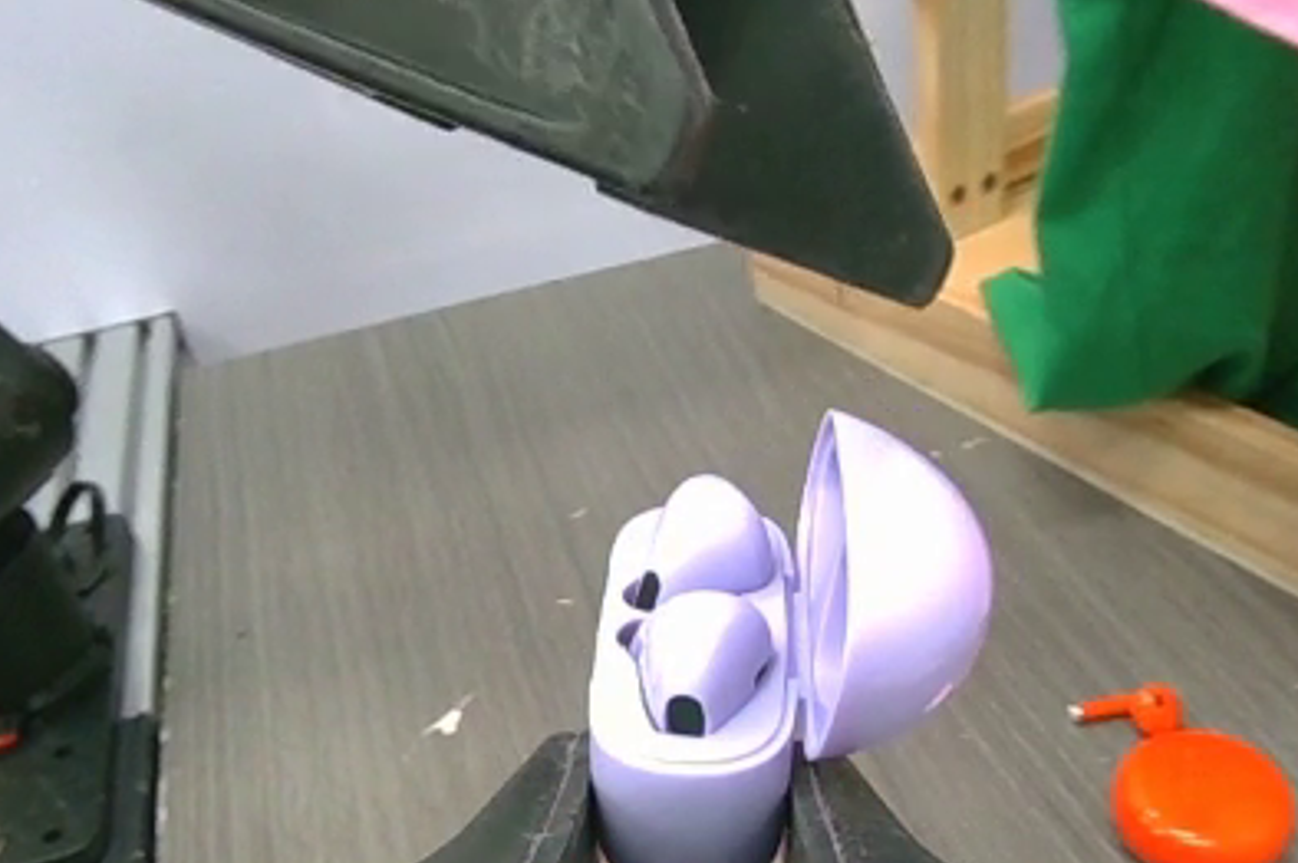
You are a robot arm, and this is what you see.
Q: Work out how far the lilac earbud located at 703,647 is from the lilac charging case located at 877,604. (in centimetres)
A: 1.7
Q: If I'm looking through this camera, how far away is the lilac earbud located at 703,647 (centimetres)?
A: 12.3
Q: Test: the lilac earbud located at 703,647 width greater than 3 centimeters? Yes or no?
A: No.
